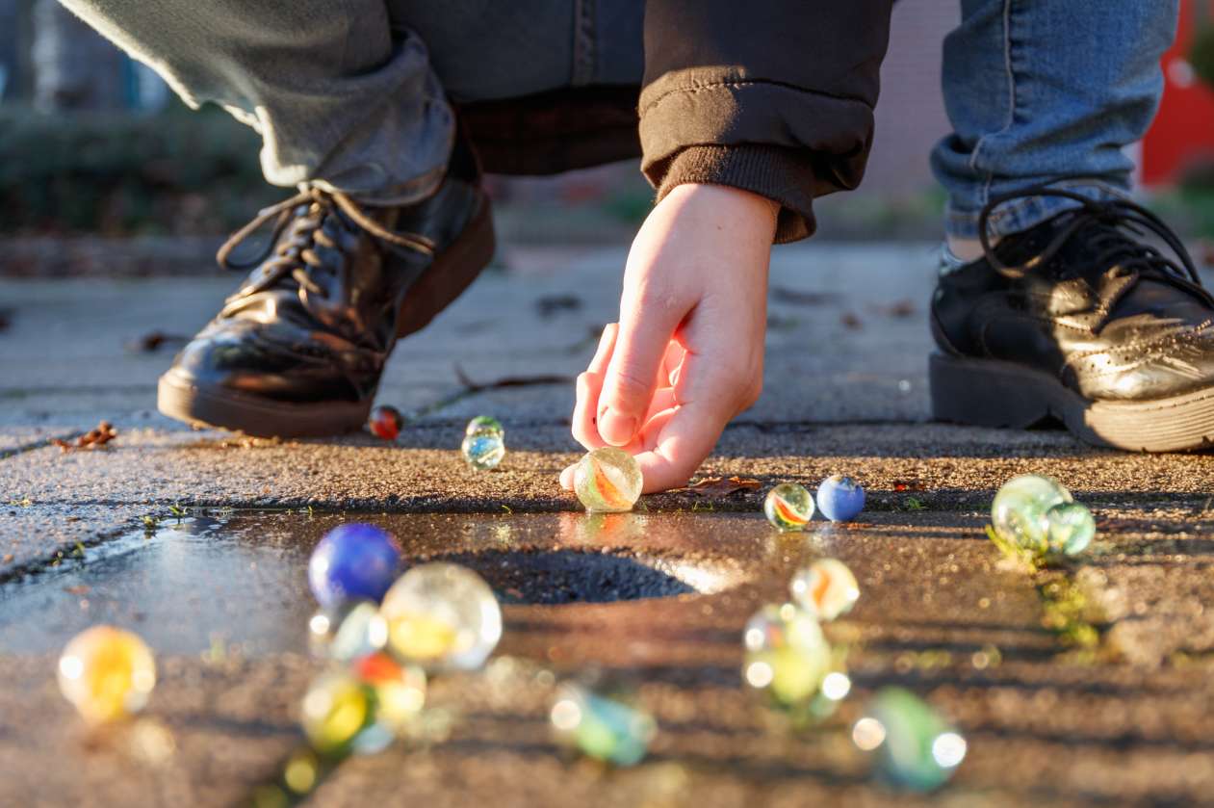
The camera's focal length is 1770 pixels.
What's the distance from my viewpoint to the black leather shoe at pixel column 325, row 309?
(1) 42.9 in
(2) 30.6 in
2
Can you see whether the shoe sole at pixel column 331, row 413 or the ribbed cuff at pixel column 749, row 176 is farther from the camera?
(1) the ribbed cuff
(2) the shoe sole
2
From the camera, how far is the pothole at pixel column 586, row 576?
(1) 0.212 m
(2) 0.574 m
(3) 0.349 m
2
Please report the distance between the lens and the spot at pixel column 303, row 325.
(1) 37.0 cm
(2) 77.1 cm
2
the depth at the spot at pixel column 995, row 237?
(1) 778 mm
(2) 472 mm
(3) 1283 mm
1
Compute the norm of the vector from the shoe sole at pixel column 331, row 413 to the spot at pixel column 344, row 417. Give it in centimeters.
0.7 cm
